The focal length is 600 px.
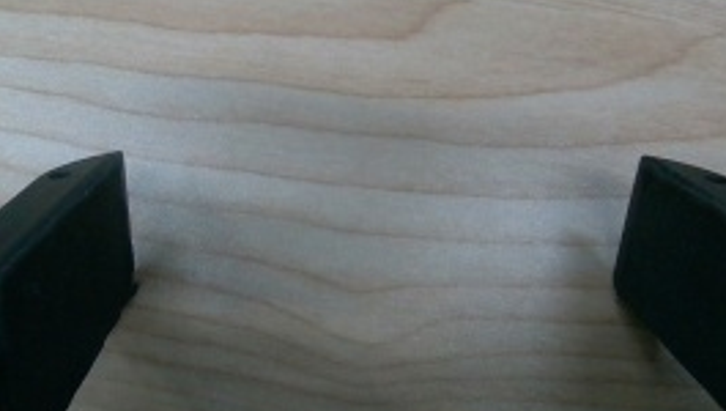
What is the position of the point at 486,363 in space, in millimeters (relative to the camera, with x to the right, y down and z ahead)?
(19, 25, 97)

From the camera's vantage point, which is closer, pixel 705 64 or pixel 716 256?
pixel 716 256

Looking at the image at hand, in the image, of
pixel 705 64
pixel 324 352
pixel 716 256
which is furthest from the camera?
pixel 705 64

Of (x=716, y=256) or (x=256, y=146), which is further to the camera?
(x=256, y=146)

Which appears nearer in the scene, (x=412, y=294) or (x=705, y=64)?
(x=412, y=294)

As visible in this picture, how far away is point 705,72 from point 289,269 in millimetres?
91

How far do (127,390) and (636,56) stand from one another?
0.11 m

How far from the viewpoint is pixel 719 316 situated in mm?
76

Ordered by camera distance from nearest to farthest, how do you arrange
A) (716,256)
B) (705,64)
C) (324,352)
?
(716,256)
(324,352)
(705,64)

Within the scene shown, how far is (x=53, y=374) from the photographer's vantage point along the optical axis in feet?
0.22

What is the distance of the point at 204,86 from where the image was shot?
0.375 ft

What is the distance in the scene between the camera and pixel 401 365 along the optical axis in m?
0.10

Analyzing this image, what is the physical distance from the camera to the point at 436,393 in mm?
95

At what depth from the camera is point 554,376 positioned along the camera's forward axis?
0.10m

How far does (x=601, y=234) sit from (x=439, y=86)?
0.04 m

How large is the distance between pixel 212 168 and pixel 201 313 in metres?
0.03

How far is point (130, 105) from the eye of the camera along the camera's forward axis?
4.40 inches

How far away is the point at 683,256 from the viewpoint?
0.08m

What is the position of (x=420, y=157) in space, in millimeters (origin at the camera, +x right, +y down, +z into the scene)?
(10, -9, 111)

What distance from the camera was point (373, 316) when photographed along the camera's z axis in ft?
0.33

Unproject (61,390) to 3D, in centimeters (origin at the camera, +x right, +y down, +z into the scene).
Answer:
(-3.6, 2.2, 6.9)

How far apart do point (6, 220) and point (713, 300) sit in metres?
0.08
